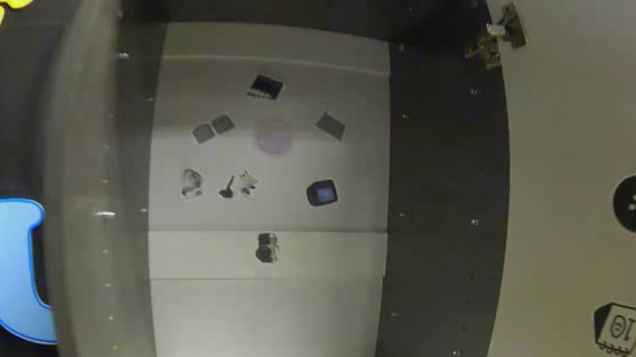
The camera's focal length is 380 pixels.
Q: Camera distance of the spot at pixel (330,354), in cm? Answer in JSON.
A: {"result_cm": 52.4}
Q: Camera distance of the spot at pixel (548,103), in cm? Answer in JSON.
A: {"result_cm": 27.7}
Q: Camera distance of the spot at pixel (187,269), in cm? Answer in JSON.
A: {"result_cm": 47.9}
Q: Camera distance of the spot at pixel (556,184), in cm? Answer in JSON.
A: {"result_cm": 26.3}
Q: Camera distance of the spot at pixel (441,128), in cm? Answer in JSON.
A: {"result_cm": 46.1}
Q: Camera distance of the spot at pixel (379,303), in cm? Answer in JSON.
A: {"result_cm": 56.2}
